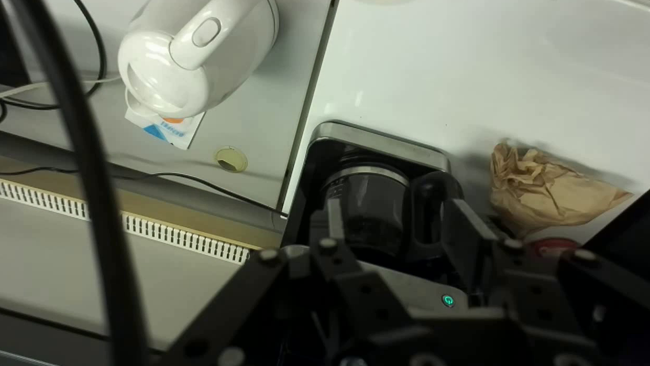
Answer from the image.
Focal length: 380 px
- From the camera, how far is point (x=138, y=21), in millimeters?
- 431mm
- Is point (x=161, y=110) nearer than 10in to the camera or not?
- No
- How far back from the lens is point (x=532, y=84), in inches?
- 18in
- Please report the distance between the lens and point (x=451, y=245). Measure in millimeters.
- 161mm
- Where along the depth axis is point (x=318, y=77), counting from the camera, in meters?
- 0.52m
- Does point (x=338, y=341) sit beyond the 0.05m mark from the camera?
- Yes
